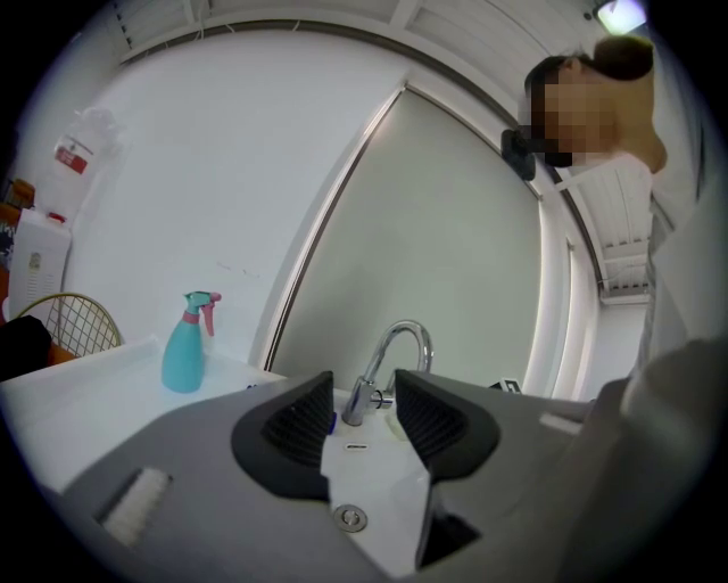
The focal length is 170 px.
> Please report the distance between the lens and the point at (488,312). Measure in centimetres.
roughly 76 cm
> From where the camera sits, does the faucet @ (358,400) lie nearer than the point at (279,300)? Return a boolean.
true
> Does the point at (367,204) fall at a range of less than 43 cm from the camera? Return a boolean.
false
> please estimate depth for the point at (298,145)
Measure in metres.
roughly 0.37 m
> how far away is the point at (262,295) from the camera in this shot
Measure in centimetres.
roughly 33 cm
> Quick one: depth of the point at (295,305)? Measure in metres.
roughly 0.51 m
